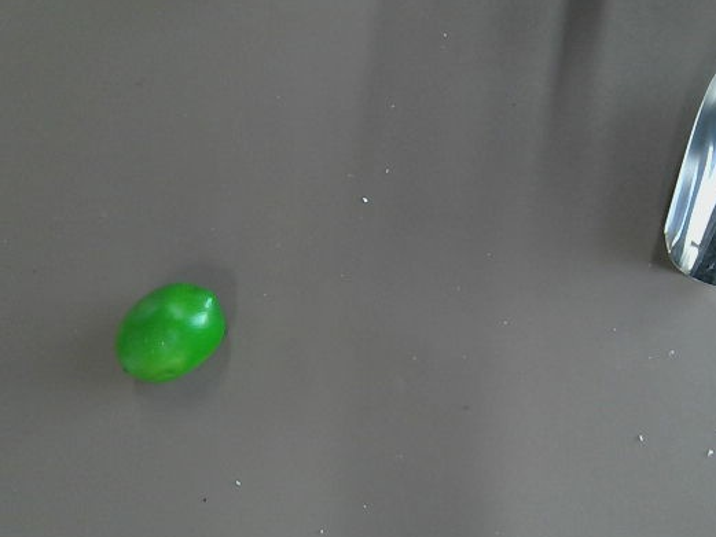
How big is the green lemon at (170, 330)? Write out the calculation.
True size ~ 6.6 cm
Edge pixels: (118, 357), (219, 307)
Size in pixels = sqrt((219 - 118)**2 + (357 - 307)**2) = 113 px
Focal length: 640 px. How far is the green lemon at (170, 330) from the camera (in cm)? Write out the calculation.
Distance from the camera = focal length * true size / size in pixels = 640 * 6.6 / 113 = 37.4 cm
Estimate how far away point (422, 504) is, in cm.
39.4
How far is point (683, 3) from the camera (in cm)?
39.5
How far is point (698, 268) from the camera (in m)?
0.376
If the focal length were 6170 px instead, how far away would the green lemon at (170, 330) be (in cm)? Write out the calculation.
Distance from the camera = focal length * true size / size in pixels = 6170 * 6.6 / 113 = 360.4 cm
